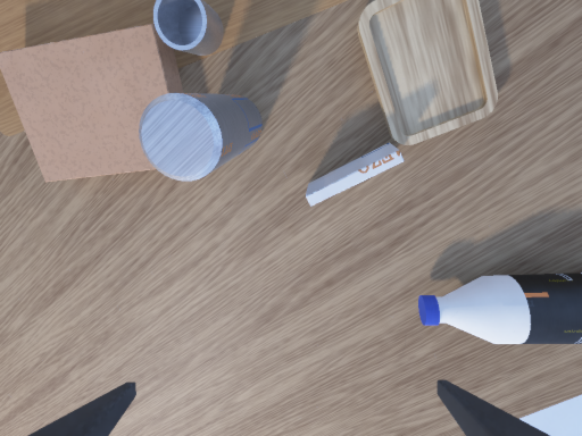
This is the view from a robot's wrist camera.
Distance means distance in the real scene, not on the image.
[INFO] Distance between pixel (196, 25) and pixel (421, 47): 196 mm
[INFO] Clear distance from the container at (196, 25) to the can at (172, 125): 38 mm
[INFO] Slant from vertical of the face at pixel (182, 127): 90°
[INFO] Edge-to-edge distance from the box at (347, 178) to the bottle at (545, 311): 142 mm
